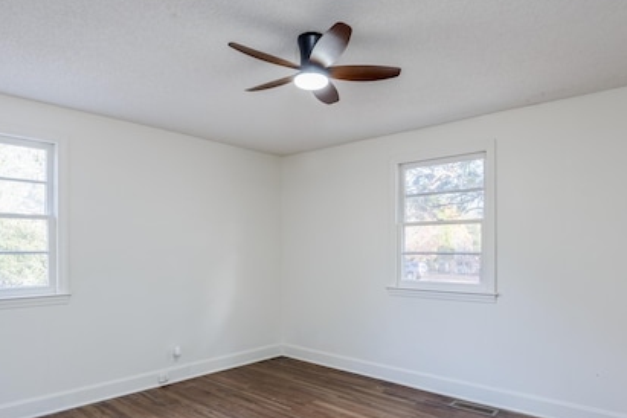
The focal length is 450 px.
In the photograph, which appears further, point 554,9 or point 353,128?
point 353,128

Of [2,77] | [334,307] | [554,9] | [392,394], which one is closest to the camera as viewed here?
[554,9]

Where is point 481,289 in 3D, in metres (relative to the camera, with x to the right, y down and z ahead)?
(1.47, 0.71, 3.90)

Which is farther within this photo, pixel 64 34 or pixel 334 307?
pixel 334 307

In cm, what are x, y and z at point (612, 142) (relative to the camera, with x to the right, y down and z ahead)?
(217, -47, 337)

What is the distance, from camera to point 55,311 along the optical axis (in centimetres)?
359

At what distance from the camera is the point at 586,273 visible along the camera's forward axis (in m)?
3.39

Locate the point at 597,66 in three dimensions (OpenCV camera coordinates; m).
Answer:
(1.80, -0.89, 2.99)

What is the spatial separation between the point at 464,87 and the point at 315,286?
277cm

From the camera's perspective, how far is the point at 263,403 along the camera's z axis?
3.74 metres

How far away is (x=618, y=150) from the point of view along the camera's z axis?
3.34m

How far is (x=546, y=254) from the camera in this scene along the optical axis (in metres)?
3.59

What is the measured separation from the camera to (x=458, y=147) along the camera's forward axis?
415cm

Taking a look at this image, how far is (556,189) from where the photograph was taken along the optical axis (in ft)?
11.8

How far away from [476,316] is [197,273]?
278 centimetres

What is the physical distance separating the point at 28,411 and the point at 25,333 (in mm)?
607

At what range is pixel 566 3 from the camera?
7.45 feet

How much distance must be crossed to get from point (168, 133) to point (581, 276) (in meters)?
3.86

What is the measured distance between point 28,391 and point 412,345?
3353 millimetres

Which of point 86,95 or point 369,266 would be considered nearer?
point 86,95

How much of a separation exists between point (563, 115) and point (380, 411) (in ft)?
9.05

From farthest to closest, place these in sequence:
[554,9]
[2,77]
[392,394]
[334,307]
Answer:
1. [334,307]
2. [392,394]
3. [2,77]
4. [554,9]

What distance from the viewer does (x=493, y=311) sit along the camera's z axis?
3.81m
